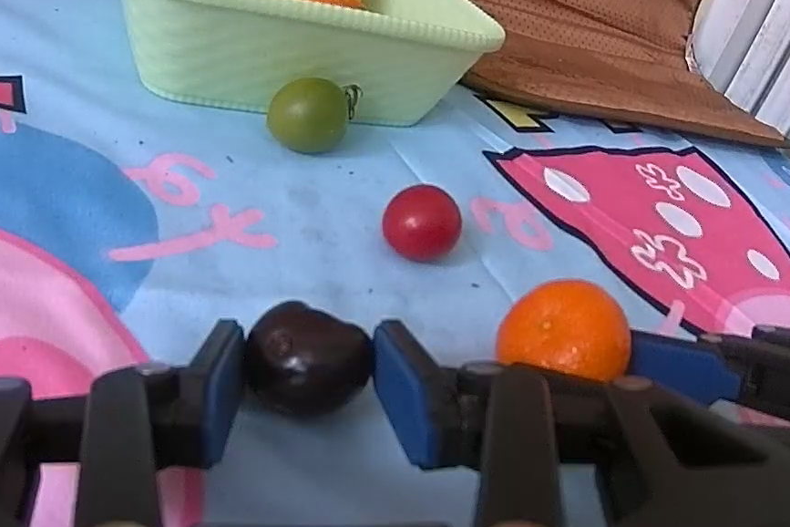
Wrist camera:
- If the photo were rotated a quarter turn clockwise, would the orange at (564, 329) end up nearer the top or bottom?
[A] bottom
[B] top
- A
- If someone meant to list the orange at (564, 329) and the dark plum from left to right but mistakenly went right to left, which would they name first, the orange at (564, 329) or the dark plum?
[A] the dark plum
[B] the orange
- B
